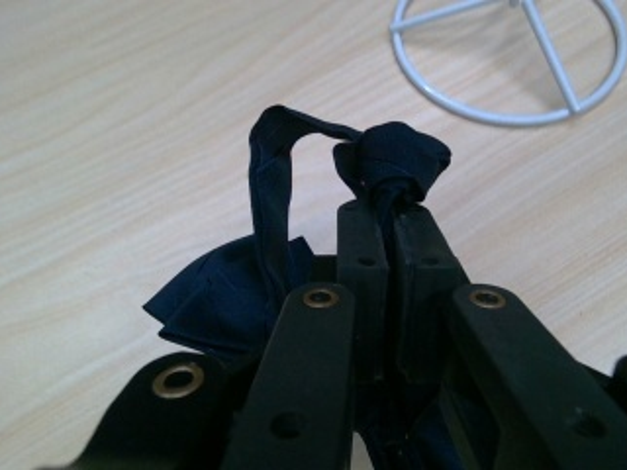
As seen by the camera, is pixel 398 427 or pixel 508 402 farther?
pixel 398 427

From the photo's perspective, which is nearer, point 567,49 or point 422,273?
point 422,273

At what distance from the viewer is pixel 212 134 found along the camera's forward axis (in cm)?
24.6

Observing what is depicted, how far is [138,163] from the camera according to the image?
0.245 metres

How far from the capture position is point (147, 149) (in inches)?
9.74

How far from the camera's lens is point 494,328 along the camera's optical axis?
6.7 cm

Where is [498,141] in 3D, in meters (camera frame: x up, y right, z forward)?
(0.050, 0.100, 0.221)

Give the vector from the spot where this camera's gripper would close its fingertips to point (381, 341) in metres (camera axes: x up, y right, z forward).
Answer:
(-0.014, -0.006, -0.026)

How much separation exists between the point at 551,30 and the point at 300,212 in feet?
0.625

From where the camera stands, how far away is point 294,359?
0.062 m

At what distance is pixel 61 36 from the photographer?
0.292m

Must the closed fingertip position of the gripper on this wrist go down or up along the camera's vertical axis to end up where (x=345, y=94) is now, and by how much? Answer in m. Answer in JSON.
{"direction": "up", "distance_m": 0.089}

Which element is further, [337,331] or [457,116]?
[457,116]

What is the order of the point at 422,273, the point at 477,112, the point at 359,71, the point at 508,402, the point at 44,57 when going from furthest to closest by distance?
1. the point at 44,57
2. the point at 359,71
3. the point at 477,112
4. the point at 422,273
5. the point at 508,402

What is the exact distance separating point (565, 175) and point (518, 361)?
187 mm

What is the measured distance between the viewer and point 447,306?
0.079m

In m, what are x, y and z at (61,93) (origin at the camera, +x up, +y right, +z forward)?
(0.087, -0.153, 0.273)

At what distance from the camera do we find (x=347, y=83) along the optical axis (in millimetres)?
248

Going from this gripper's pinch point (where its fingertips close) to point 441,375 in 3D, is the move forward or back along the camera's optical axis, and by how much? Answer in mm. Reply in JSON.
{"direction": "back", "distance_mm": 27}

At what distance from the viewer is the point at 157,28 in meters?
0.285

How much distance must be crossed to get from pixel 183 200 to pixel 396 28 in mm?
161

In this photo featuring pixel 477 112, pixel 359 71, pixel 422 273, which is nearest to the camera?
pixel 422 273

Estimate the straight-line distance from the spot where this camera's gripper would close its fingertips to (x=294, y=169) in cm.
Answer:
12.8

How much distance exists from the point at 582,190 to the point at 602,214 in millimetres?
15

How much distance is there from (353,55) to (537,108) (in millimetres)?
111

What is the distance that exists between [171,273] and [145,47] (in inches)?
6.12

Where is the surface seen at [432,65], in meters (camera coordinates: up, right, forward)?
(0.100, 0.070, 0.245)
